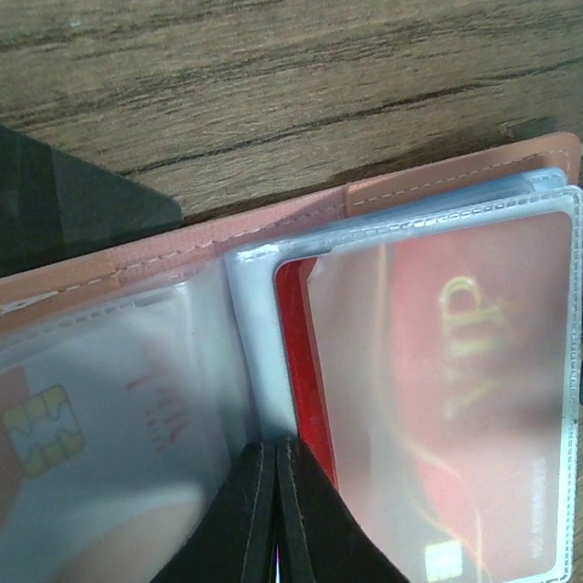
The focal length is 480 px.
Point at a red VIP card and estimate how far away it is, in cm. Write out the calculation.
Position in the image: (456, 413)
Edges: (300, 433), (562, 391)
Size in the image = √((562 - 300)² + (433 - 391)²) = 265 px
Real size ≈ 5.3 cm
Distance = focal length · real size / size in the image = 480 · 5.3 / 265 = 9.6 cm
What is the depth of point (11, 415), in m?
0.068
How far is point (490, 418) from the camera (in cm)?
9.4
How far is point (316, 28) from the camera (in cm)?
8.0
